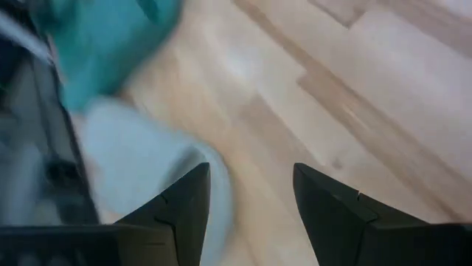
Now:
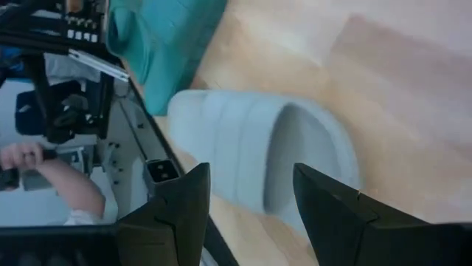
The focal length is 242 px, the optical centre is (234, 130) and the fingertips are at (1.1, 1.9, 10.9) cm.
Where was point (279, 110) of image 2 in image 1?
[183, 151]
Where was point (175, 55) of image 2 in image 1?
[108, 62]
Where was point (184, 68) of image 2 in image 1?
[114, 78]
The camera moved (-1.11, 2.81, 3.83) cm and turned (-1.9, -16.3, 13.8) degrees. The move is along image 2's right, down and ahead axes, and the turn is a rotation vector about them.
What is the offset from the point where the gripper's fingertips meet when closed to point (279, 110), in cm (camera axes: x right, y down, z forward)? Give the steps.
In image 1: (183, 151)
Lens distortion: small
With the camera's turn undone = (183, 151) rotated by (1.9, 16.3, -13.8) degrees = (257, 146)
Shift in y = 146 - 110 = 36 px
Pixels from centre = 146 - 130 = 16 px
Depth = (focal length × move down - pixels from centre × move ahead) / shift = (242 × 2.81 - 16 × 3.83) / 36 = (680.02 - 61.28) / 36 = 618.74 / 36 = 17.2 cm
Right of the camera = (x - centre x) × depth / focal length = (279 - 234) × 17.2 / 242 = 3.2 cm
Down from the camera = (y - centre y) × depth / focal length = (110 - 130) × 17.2 / 242 = -1.4 cm
Offset = (right, down, depth) - fingertips = (3.2, -1.4, 17.2) - (1.1, 1.9, 10.9) = (2.1, -3.3, 6.3) cm
Would the fingertips close on that exact spot? no
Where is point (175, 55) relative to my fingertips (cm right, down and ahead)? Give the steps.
In image 1: (108, 62)
Lens distortion: small
With the camera's turn undone = (108, 62) rotated by (1.9, 16.3, -13.8) degrees = (173, 82)
Shift in y = 82 - 55 = 27 px
Pixels from centre = 82 - 130 = -48 px
Depth = (focal length × move down - pixels from centre × move ahead) / shift = (242 × 2.81 - (-48) × 3.83) / 27 = (680.02 - (-183.84)) / 27 = 863.86 / 27 = 32.0 cm
Right of the camera ≈ -7.9 cm
Down from the camera ≈ -10.1 cm
Offset = (right, down, depth) - fingertips = (-7.9, -10.1, 32.0) - (1.1, 1.9, 10.9) = (-9.0, -12.0, 21.1) cm
Would the fingertips close on that exact spot? no
